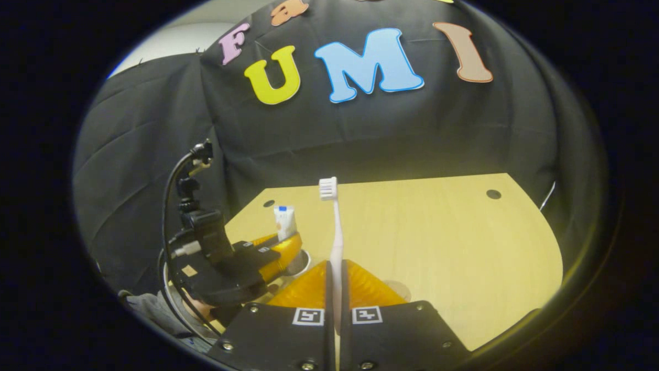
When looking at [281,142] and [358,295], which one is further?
[281,142]

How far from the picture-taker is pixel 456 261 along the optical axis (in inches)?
10.02

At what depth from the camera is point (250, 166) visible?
0.928 metres

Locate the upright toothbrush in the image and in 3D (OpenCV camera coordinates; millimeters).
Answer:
(337, 254), at (7, 67, 142)

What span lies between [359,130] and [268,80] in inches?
21.03

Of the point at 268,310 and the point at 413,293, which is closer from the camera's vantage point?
the point at 268,310

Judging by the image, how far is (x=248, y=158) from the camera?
35.84 inches

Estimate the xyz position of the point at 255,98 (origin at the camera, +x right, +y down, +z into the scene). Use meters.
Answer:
(-0.385, -0.508, 0.754)

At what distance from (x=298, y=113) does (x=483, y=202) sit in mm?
810

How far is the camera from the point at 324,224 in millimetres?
503

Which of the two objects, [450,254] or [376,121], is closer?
[450,254]

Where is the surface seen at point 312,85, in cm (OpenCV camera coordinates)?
(-7.5, -47.3, 62.2)

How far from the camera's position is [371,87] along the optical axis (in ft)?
1.696

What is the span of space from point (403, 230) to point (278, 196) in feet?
1.919

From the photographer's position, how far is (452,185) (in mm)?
506

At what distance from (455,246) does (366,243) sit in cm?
21.1

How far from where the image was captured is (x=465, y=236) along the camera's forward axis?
0.302 meters

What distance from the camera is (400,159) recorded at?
2.048 feet
